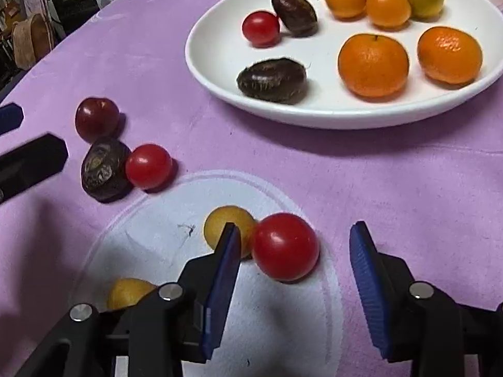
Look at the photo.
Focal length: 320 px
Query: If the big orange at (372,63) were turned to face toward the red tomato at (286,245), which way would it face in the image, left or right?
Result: left
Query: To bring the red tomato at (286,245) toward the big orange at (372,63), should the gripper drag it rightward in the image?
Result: yes
